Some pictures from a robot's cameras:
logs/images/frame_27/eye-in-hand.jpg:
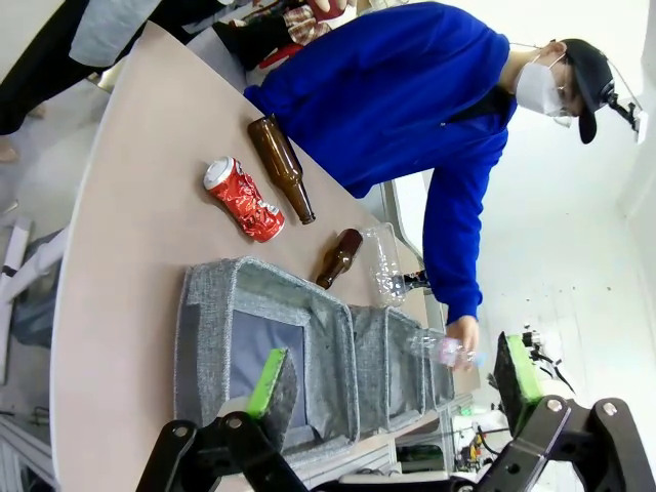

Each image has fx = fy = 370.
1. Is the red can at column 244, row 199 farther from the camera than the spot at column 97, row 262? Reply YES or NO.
YES
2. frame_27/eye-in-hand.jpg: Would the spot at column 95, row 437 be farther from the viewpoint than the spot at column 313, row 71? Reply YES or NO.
NO
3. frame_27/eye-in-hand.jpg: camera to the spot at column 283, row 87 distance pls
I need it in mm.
660 mm
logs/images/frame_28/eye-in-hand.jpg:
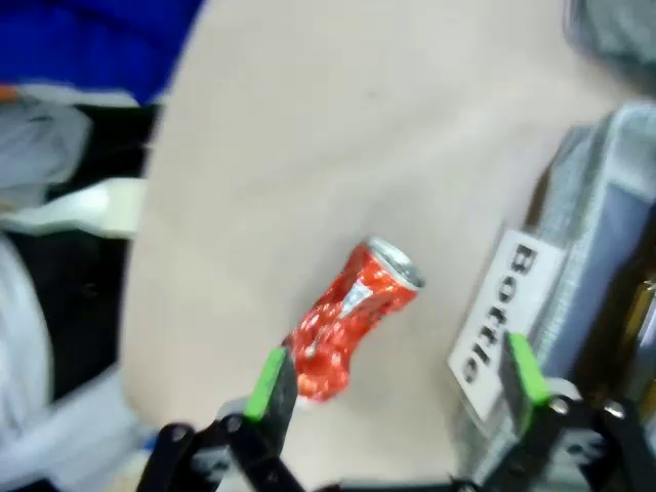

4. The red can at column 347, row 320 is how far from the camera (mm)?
241 mm
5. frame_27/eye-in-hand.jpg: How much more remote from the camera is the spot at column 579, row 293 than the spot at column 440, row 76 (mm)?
2310 mm
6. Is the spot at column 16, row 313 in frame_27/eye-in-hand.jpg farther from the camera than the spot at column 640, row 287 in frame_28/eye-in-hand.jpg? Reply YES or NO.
YES
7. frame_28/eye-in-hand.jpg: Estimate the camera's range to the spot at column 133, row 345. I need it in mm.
347 mm
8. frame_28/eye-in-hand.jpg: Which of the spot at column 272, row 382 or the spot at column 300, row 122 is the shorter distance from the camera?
the spot at column 272, row 382
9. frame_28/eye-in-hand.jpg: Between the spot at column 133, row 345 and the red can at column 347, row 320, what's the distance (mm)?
249 mm
